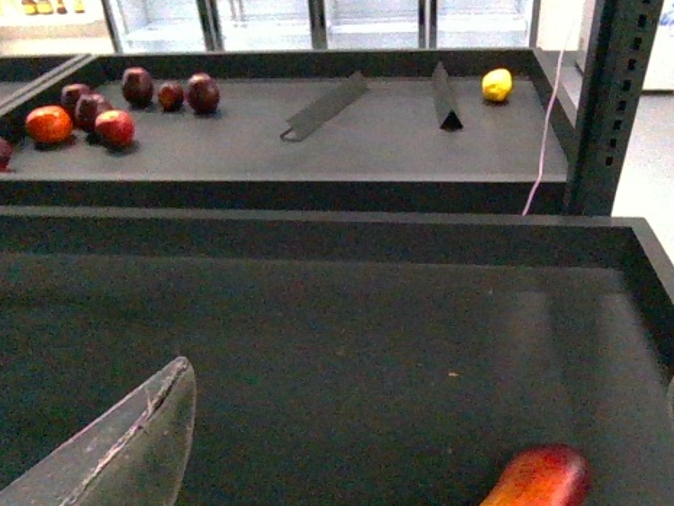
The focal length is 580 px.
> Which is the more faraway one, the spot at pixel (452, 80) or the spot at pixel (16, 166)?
spot at pixel (452, 80)
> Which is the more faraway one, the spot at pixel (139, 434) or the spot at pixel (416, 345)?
spot at pixel (416, 345)
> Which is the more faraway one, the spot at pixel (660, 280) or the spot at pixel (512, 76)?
spot at pixel (512, 76)
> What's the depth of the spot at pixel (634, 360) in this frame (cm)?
63.4
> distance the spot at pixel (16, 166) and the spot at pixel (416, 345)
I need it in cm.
90.4
